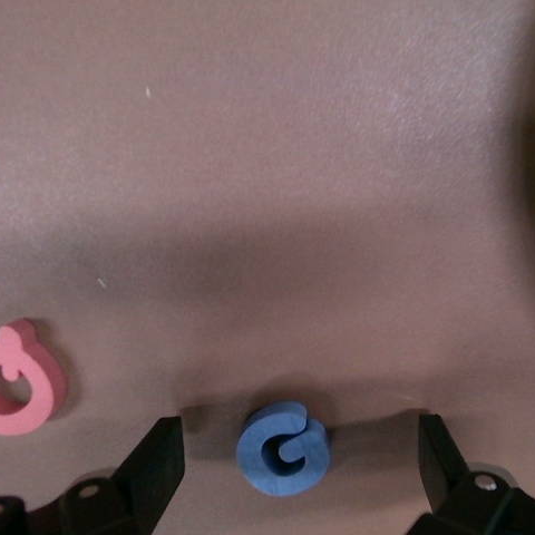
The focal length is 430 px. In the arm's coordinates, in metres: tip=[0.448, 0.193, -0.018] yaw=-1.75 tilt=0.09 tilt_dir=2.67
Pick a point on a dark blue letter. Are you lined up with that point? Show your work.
Dark blue letter: pixel (282, 448)
Spot straight below the gripper: (300, 426)
Gap right in the image: about -0.005 m
Gap up in the image: about 0.003 m
Image right, in the arm's axes = (cos(yaw), sin(yaw)) = (cos(-1.75), sin(-1.75)) = (-0.178, -0.984)
Image up, in the arm's axes = (-sin(yaw), cos(yaw)) = (0.984, -0.178)
Move = gap right * image right + gap up * image up = -0.005 * (-0.178, -0.984) + 0.003 * (0.984, -0.178) = (0.004, 0.004) m
New position = tip + move = (0.448, 0.193) + (0.004, 0.004) = (0.452, 0.197) m
Length of the move = sqrt(0.004^2 + 0.004^2) = 0.006 m
Lined up (within 0.02 m)? 0.006 < 0.02, so yes
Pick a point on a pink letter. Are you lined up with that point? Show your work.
Pink letter: pixel (13, 378)
Spot straight below the gripper: (300, 426)
Gap right in the image: about -0.091 m
Gap up in the image: about 0.030 m
Image right, in the arm's axes = (cos(yaw), sin(yaw)) = (cos(-1.75), sin(-1.75)) = (-0.178, -0.984)
Image up, in the arm's axes = (-sin(yaw), cos(yaw)) = (0.984, -0.178)
Move = gap right * image right + gap up * image up = -0.091 * (-0.178, -0.984) + 0.030 * (0.984, -0.178) = (0.046, 0.084) m
New position = tip + move = (0.448, 0.193) + (0.046, 0.084) = (0.494, 0.277) m
Length of the move = sqrt(0.046^2 + 0.084^2) = 0.096 m
Lined up (within 0.02 m)? 0.096 >= 0.02, so no
